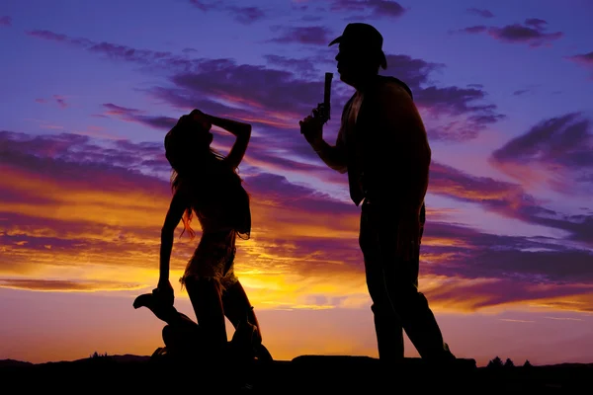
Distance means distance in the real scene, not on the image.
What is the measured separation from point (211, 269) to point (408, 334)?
2237 millimetres

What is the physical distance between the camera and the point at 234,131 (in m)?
8.17

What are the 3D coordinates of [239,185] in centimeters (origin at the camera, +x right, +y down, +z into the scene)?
(-59, -13, 838)

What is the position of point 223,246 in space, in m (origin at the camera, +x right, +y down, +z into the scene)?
(-0.74, 0.50, 8.33)

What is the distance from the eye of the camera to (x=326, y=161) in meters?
7.69

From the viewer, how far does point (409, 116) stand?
6.96m

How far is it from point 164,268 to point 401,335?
2.36 metres

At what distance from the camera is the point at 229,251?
332 inches

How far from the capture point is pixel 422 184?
271 inches

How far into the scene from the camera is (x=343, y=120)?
7.70 meters

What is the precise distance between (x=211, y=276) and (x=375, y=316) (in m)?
1.76

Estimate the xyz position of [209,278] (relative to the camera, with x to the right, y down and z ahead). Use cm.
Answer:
(-87, 81, 805)

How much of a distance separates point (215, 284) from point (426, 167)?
2510mm

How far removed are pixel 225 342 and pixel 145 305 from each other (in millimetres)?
869

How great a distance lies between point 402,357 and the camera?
7.25 m

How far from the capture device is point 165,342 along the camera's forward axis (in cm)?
783

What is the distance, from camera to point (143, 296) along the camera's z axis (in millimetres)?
7930
